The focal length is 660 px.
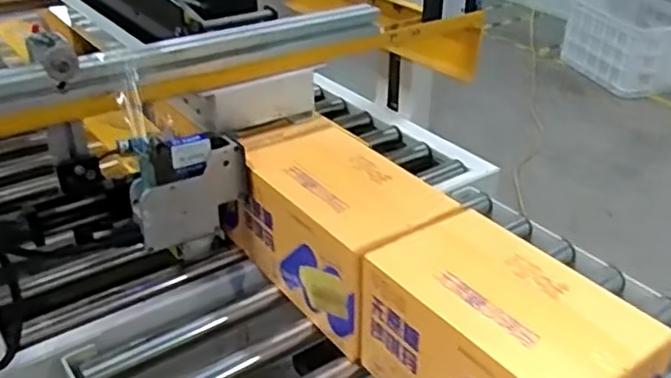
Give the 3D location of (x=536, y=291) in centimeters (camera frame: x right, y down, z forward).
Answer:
(16.0, 8.2, 51.5)

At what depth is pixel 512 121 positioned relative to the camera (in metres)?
2.02

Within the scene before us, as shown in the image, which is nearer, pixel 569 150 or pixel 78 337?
pixel 78 337

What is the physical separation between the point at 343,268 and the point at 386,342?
0.246ft

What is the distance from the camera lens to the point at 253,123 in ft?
2.44

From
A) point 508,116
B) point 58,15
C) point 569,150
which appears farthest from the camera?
point 569,150

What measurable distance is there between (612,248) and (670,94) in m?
1.25

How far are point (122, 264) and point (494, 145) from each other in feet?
4.81

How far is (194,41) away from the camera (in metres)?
0.69

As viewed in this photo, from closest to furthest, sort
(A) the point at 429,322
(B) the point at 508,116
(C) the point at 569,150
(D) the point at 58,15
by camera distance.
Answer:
(A) the point at 429,322, (D) the point at 58,15, (B) the point at 508,116, (C) the point at 569,150

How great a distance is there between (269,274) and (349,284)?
0.532 ft

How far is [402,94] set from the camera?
109.8cm

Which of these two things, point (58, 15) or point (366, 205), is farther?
point (58, 15)

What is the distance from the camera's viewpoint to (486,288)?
0.52 meters

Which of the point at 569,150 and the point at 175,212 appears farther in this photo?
the point at 569,150

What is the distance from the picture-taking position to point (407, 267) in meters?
0.54

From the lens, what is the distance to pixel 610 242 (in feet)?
5.53

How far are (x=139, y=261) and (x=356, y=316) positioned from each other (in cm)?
30.9

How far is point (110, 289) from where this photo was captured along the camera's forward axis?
29.50 inches

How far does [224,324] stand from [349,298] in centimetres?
19.3

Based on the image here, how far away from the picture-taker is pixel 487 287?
1.701ft

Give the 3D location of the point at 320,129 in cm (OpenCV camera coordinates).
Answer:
(-1.7, -6.8, 76.4)

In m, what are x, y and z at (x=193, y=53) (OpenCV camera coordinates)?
(-0.142, -0.135, 0.683)
